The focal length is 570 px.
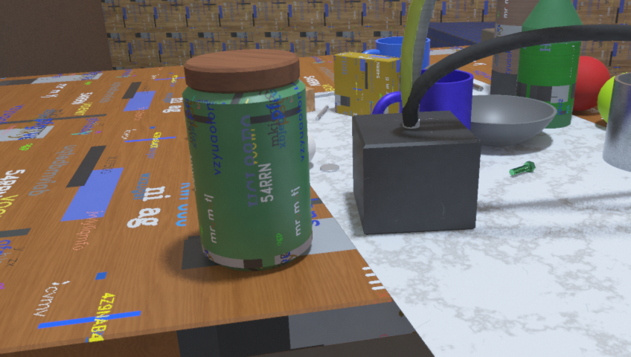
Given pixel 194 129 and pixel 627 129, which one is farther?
pixel 627 129

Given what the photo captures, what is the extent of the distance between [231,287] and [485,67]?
76.1 centimetres

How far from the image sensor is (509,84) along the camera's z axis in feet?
2.45

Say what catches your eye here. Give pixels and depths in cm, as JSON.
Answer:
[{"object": "box", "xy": [364, 82], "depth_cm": 69.8}, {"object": "bowl", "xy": [508, 114], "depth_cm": 65.5}, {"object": "coin", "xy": [330, 167], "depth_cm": 55.6}, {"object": "bolt", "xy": [523, 168], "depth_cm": 52.2}]

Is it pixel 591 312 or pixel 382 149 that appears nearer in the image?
pixel 591 312

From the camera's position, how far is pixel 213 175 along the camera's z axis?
35.8 centimetres

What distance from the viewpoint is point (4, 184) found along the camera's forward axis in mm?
558

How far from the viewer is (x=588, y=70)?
2.212ft

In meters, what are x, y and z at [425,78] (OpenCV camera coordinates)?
(0.079, -0.072, 0.411)

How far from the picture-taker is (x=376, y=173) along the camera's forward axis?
0.41 metres

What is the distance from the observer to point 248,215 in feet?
1.19

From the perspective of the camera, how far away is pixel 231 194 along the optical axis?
359 millimetres

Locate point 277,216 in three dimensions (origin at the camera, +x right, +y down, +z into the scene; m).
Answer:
(-0.025, 0.024, 0.369)

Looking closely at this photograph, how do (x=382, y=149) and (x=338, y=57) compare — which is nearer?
(x=382, y=149)

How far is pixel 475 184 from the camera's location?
413mm

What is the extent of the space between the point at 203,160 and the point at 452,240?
18.6 centimetres

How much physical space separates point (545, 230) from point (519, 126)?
0.549 feet

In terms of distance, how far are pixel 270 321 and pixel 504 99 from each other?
1.448 ft
